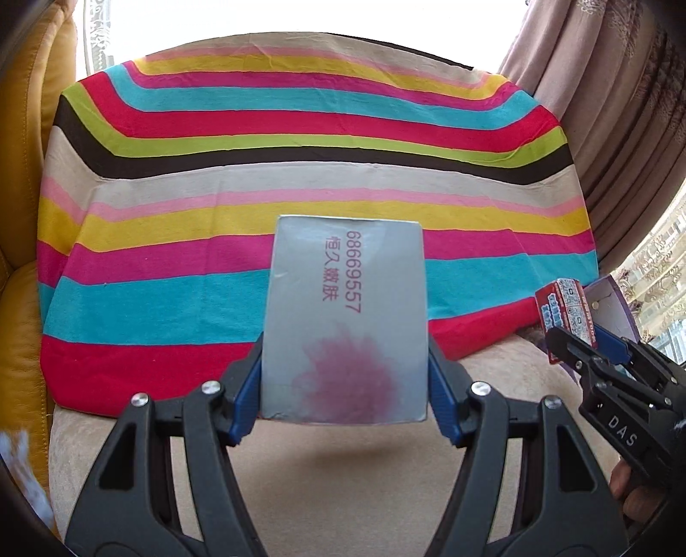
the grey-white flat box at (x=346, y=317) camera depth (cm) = 10.0
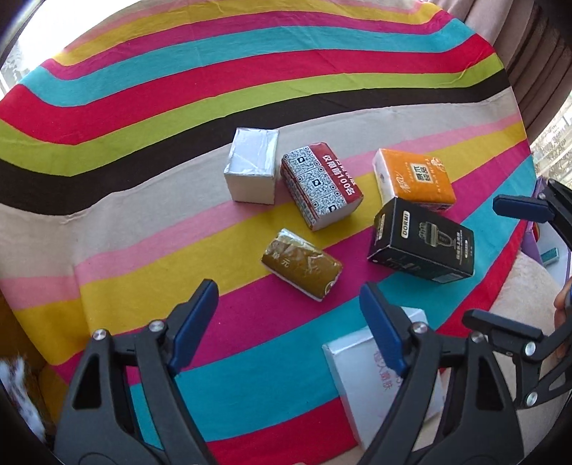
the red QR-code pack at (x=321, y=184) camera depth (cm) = 14.8
